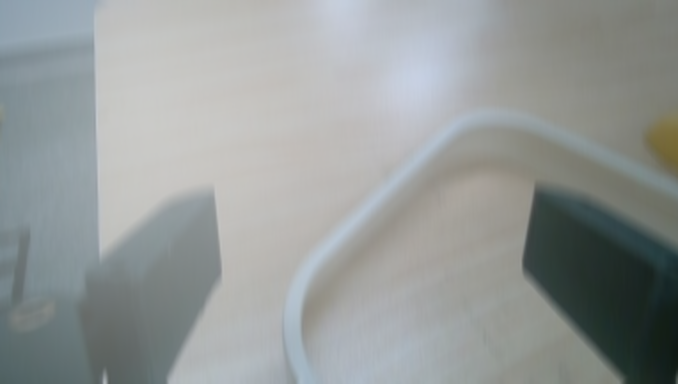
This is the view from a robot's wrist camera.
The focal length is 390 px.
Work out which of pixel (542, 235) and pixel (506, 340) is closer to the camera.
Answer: Pixel (542, 235)
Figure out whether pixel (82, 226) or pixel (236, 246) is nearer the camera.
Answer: Pixel (236, 246)
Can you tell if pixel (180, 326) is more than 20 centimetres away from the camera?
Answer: No
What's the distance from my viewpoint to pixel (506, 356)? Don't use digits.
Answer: Sixteen centimetres
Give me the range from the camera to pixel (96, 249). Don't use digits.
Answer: Eighty-six centimetres
